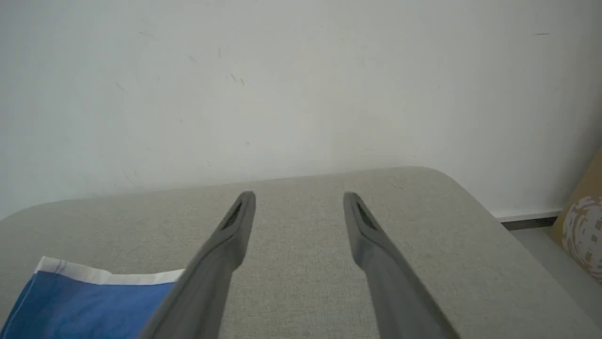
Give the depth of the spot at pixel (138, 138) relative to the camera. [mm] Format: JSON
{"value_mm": 614}
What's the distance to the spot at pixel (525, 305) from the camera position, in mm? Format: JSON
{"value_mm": 228}
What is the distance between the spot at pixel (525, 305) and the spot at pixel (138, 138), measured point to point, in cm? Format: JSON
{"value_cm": 81.4}
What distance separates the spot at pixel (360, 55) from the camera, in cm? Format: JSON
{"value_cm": 48.4}
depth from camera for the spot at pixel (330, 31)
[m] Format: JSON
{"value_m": 0.464}
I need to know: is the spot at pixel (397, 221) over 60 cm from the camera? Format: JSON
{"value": false}
